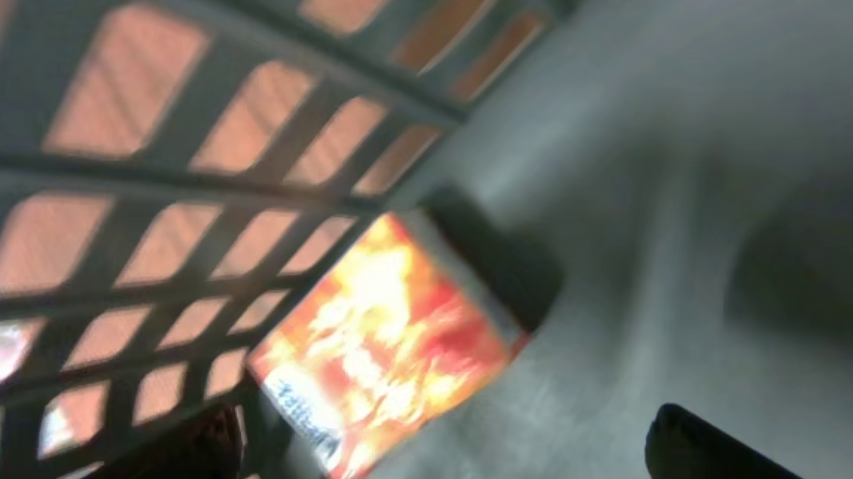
TCP to the orange snack pack along tool axis:
3.7 cm
the orange snack pack side-to-side offset:
Left: 1.0 cm
